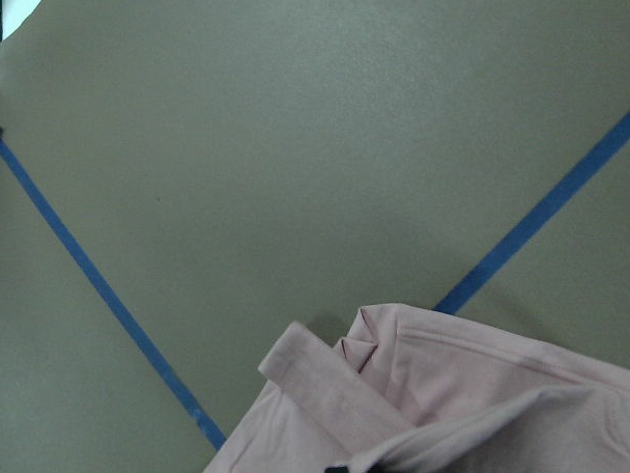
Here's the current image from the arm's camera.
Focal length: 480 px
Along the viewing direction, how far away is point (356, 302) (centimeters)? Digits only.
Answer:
27.6
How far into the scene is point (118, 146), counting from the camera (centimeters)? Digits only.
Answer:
34.9
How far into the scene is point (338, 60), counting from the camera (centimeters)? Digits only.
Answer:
29.8
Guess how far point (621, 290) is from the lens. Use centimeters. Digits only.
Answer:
23.4
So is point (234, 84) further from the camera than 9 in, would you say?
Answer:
yes
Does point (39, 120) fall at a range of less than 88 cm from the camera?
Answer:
yes
